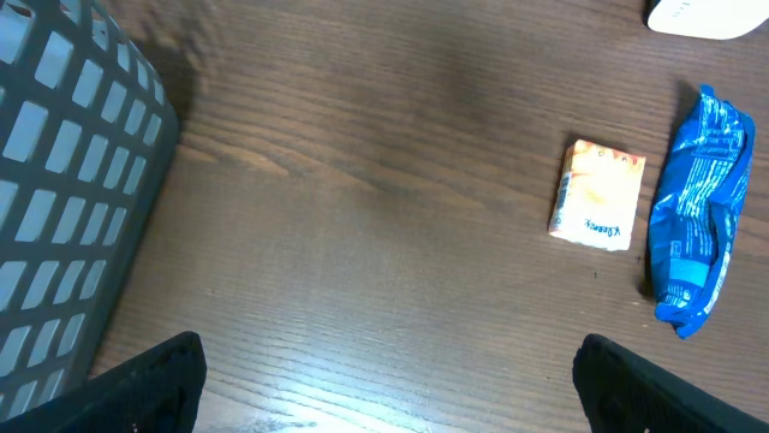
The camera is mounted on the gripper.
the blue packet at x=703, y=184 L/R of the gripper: right
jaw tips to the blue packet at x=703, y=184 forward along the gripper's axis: 0.211 metres
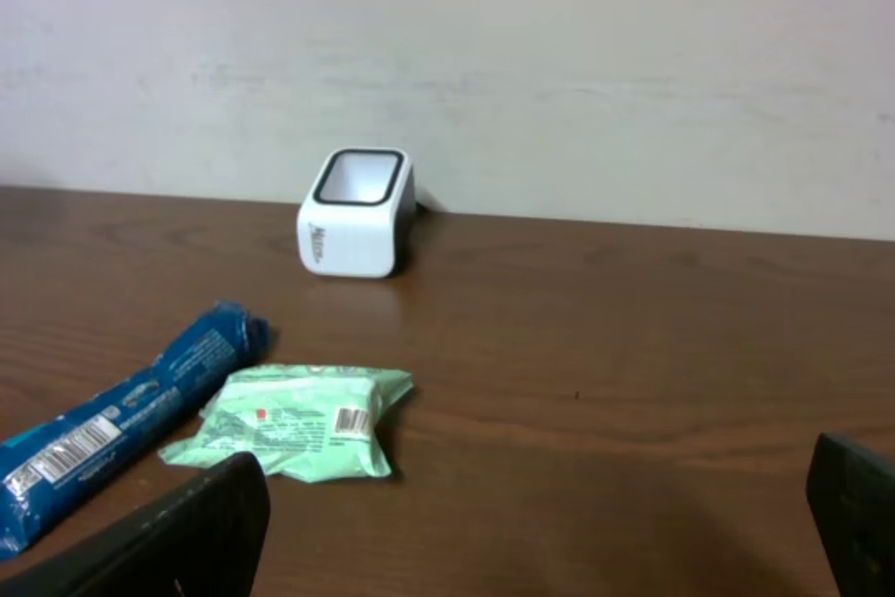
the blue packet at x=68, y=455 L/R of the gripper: left
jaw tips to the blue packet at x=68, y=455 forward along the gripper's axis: 0.145 metres
